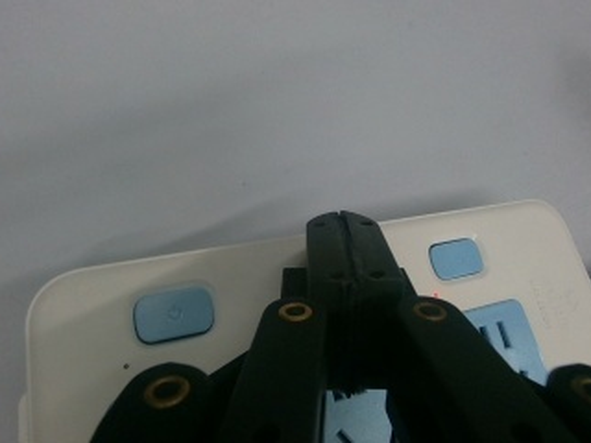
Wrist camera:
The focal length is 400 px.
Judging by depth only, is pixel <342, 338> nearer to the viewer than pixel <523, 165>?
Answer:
Yes
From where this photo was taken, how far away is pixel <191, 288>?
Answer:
Approx. 101 millimeters
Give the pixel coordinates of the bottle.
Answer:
Not found
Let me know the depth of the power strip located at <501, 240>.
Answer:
Approx. 129 millimeters
